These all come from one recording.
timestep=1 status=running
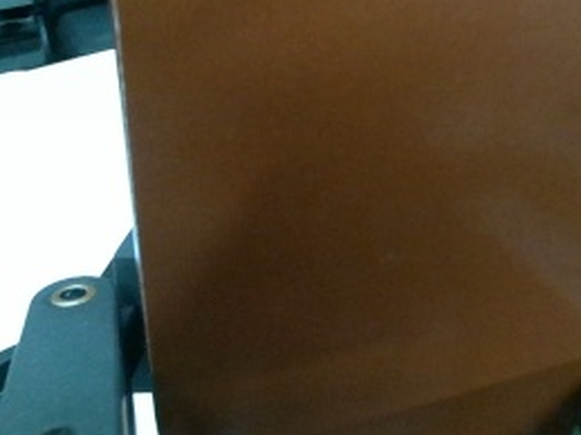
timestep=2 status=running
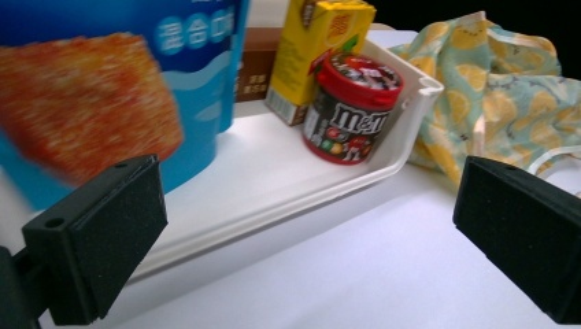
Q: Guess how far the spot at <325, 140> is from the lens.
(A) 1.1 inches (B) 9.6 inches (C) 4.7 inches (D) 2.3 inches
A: B
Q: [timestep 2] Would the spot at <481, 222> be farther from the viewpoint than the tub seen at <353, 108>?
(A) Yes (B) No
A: B
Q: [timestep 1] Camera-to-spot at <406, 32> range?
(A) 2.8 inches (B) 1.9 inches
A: B
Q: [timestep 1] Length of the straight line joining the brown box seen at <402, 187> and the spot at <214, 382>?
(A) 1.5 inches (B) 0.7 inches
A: A
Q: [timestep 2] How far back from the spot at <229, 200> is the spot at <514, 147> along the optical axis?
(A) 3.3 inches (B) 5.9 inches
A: A
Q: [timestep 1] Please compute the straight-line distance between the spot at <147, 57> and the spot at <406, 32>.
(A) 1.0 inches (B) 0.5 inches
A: A
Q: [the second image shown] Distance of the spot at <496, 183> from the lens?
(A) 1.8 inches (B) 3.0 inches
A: B
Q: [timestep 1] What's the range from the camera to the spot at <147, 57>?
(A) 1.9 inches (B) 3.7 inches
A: A
